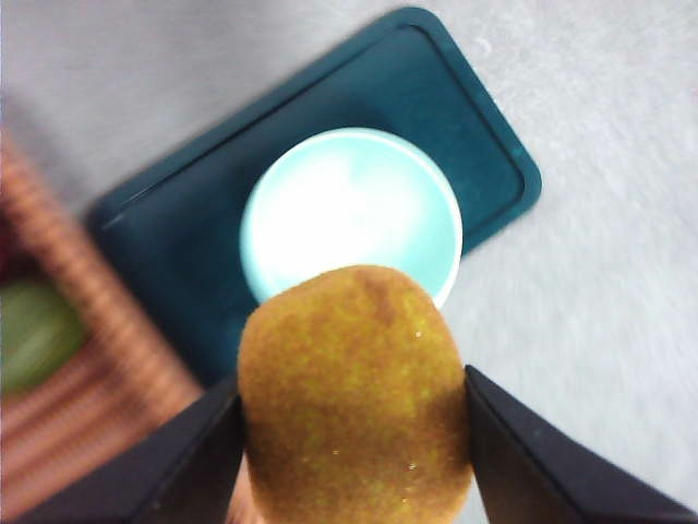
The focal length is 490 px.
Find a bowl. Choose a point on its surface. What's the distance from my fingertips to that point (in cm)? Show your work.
Where the fingertips would meet: at (361, 382), depth ≈ 12.3 cm
Bowl: at (350, 215), depth ≈ 31.7 cm
Forward = object depth - fingertip depth = 31.7 - 12.3 = 19.4 cm
Right of the fingertips ≈ -0.5 cm
Down from the fingertips ≈ -6.0 cm
Distance = √(forward² + right² + down²) = √(19.4² + (-0.5)² + (-6.0)²) = 20.3 cm
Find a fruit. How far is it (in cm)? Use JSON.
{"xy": [354, 400], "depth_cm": 10.1}
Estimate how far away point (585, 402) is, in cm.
34.4
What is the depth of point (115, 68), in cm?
31.4
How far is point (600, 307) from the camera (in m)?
0.346
